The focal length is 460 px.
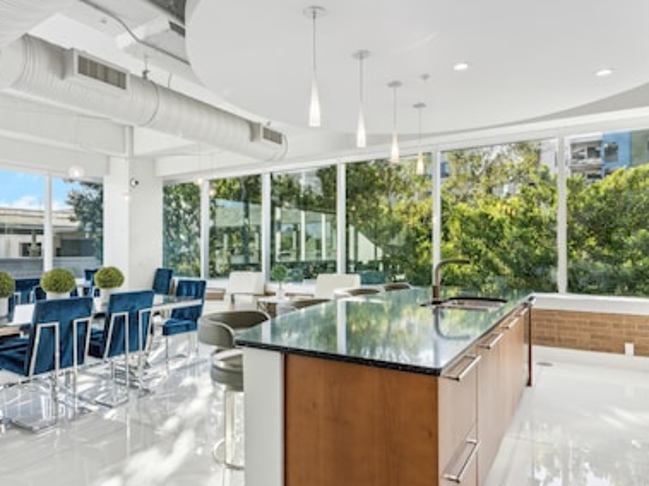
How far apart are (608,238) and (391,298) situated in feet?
9.96

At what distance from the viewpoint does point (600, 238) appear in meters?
5.25

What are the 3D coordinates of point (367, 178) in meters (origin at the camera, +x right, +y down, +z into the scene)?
(0.61, -0.95, 6.82)

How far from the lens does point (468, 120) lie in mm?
4809

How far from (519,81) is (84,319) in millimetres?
3864

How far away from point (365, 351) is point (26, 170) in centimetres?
764

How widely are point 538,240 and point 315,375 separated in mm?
4496

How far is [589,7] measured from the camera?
8.27 feet

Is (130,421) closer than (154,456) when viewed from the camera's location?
No

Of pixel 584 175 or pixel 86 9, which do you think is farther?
pixel 584 175

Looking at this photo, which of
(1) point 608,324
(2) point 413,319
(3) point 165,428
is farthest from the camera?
(1) point 608,324

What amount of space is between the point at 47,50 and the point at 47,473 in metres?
3.03

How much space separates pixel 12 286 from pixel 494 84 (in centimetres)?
421

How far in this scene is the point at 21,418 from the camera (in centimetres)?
346

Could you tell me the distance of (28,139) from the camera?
6.91m

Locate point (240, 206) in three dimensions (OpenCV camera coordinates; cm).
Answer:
(-151, -65, 807)

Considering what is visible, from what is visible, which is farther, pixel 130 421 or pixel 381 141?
pixel 381 141

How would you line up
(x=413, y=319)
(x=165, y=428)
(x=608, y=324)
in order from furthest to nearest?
(x=608, y=324) > (x=165, y=428) > (x=413, y=319)

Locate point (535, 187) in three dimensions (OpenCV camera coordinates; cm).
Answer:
(249, -66, 560)

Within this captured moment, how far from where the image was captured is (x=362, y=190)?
22.5 feet

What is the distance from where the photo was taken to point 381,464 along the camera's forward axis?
5.75 feet

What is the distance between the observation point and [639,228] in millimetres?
5096

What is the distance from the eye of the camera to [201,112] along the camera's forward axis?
4914mm
